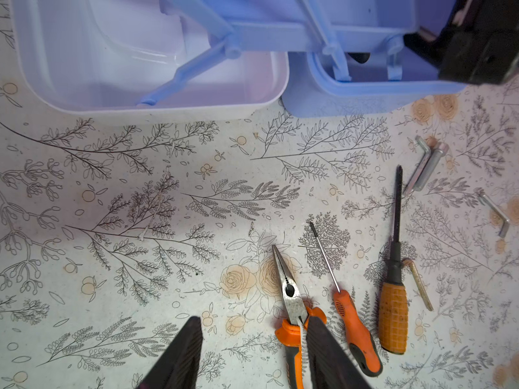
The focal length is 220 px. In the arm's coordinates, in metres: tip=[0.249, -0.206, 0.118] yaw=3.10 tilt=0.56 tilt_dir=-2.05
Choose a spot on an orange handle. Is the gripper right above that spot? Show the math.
Orange handle: pixel (392, 303)
Going straight down, the gripper lands at: (221, 266)
Gap right in the image ≈ 0.177 m
Gap up in the image ≈ -0.042 m
Image right, in the arm's axes = (cos(yaw), sin(yaw)) = (cos(3.10), sin(3.10)) = (-0.999, 0.042)
Image up, in the arm's axes = (-sin(yaw), cos(yaw)) = (-0.042, -0.999)
Move = gap right × image right + gap up × image up = 0.177 × (-0.999, 0.042) + (-0.042) × (-0.042, -0.999) = (-0.175, 0.049) m
Target = tip + move = (0.249, -0.206) + (-0.175, 0.049) = (0.074, -0.157) m
Distance to move = √((-0.175)² + 0.049²) = 0.182 m
Lined up (within 0.02 m)? 0.182 ≥ 0.02, so no
